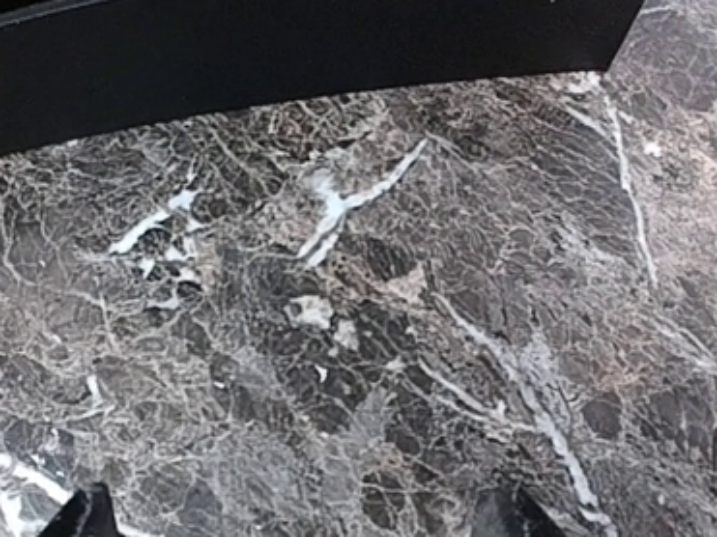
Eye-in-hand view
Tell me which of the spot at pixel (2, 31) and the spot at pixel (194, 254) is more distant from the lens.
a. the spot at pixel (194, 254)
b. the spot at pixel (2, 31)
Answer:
a
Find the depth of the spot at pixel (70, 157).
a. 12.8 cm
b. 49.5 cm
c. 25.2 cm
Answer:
c
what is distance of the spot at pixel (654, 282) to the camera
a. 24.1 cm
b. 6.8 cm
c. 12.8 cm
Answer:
a
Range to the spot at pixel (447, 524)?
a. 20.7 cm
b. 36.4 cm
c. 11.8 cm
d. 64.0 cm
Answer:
a
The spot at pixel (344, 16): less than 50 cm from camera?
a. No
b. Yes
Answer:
b
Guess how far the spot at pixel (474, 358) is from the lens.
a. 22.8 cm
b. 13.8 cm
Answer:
a
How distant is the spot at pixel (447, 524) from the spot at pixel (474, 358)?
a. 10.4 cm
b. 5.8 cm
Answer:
b
